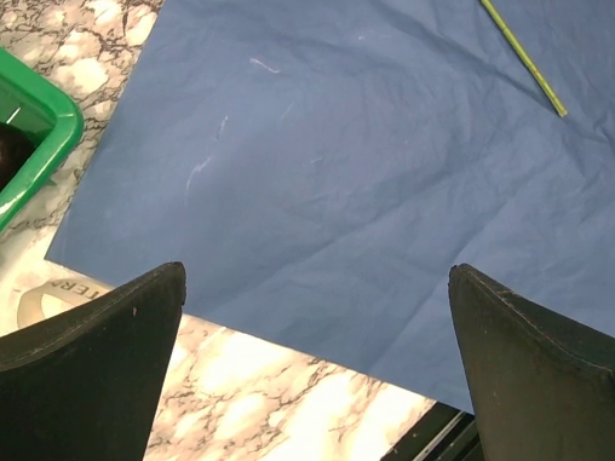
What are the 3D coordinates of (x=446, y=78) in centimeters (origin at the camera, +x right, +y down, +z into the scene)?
(11.0, -12.2, 36.7)

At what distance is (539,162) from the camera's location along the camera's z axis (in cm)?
39.2

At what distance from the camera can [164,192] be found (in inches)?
13.03

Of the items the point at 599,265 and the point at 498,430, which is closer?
the point at 498,430

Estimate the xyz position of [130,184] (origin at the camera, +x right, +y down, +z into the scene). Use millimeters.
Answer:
(-120, -31, 326)

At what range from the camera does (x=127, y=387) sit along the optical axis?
0.11 metres

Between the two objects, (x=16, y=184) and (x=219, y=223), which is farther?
(x=219, y=223)

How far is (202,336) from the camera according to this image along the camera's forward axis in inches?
13.60

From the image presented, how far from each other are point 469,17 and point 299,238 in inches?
8.83

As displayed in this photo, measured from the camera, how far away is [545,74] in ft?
1.27

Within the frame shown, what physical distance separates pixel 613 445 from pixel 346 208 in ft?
0.99

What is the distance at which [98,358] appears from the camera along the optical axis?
3.97 inches

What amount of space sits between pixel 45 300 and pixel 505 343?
1.009 feet

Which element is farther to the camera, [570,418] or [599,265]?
[599,265]

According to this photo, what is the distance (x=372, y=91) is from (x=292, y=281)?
0.511 feet

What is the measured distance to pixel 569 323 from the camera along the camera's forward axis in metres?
0.09

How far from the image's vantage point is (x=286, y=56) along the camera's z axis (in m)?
0.34

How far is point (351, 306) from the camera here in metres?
0.37

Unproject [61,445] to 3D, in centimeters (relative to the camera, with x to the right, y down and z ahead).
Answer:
(-4.4, 3.9, 8.8)

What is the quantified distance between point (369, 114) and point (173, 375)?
23.8 cm

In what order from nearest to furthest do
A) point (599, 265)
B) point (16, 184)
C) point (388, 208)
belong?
point (16, 184)
point (388, 208)
point (599, 265)

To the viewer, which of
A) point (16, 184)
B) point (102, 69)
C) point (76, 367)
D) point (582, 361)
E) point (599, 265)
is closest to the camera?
point (582, 361)

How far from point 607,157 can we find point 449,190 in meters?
0.16
